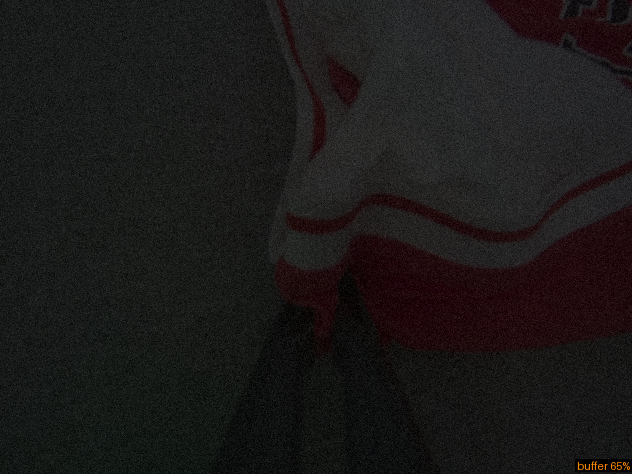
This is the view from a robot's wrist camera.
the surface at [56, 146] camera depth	9.2 cm
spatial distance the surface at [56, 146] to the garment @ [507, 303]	14.4 cm
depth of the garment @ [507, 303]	10.3 cm
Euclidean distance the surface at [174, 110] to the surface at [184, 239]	4.1 cm
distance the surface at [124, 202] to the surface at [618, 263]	16.9 cm
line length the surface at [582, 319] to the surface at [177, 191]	14.1 cm
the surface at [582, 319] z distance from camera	10.8 cm
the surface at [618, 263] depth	11.3 cm
